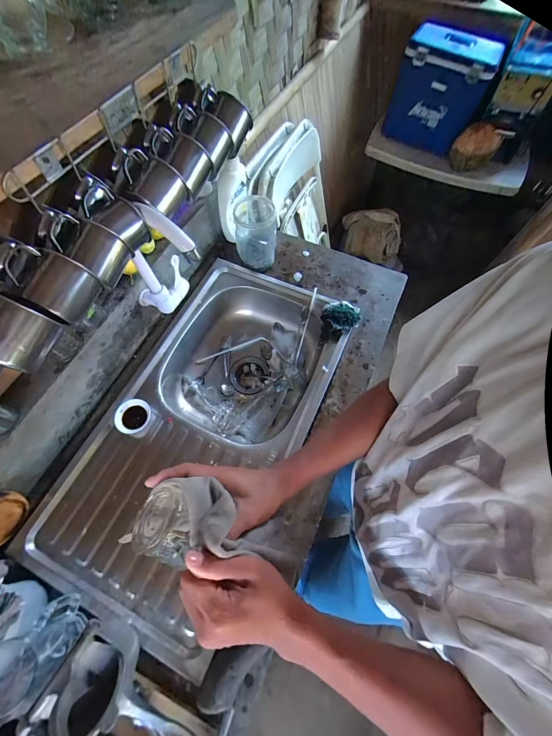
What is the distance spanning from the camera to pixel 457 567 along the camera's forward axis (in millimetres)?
262

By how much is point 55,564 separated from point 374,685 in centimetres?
53.5

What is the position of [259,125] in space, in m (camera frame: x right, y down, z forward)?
(-0.049, -0.729, 0.887)

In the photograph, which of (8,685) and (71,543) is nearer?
(8,685)

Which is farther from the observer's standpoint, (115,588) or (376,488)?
(115,588)

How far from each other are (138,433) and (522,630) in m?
0.611

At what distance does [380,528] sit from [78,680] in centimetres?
42.7

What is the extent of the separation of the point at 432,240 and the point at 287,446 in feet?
5.502

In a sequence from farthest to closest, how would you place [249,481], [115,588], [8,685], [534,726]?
[115,588] > [8,685] > [249,481] > [534,726]

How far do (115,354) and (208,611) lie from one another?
53.6cm

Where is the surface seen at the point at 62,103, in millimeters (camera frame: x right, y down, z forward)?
(-236, -293, 326)

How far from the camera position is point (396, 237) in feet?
5.319

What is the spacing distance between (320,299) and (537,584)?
0.627m

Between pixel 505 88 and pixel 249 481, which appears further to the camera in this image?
pixel 505 88

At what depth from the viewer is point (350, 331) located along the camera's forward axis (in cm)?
69.2

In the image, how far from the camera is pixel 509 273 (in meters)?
0.250

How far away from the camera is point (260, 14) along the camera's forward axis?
0.786 metres

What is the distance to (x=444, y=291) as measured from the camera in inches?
76.09

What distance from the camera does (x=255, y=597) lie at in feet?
0.890

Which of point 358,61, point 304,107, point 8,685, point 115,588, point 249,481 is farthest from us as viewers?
point 358,61

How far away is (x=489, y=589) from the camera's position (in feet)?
0.737

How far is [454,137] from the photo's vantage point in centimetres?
137.7

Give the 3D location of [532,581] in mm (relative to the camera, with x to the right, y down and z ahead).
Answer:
(168, 139, 193)
